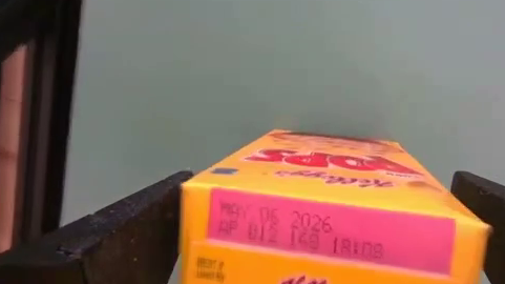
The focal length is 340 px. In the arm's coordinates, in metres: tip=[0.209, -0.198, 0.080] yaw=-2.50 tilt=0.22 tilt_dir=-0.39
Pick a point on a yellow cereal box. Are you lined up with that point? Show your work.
Yellow cereal box: pixel (327, 228)
Going straight down, the gripper lands at: (325, 185)
Gap right in the image ≈ 0.002 m
Gap up in the image ≈ 0.004 m
Image right, in the arm's axes = (cos(yaw), sin(yaw)) = (cos(-2.50), sin(-2.50)) = (-0.801, -0.598)
Image up, in the arm's axes = (-sin(yaw), cos(yaw)) = (0.598, -0.801)
Move = gap right · image right + gap up · image up = 0.002 · (-0.801, -0.598) + 0.004 · (0.598, -0.801) = (0.001, -0.004) m
Goal = tip + move = (0.209, -0.198) + (0.001, -0.004) = (0.210, -0.202) m
Length of the move = √(0.001² + (-0.004)²) = 0.004 m
Lined up (within 0.02 m)? 0.004 < 0.02, so yes
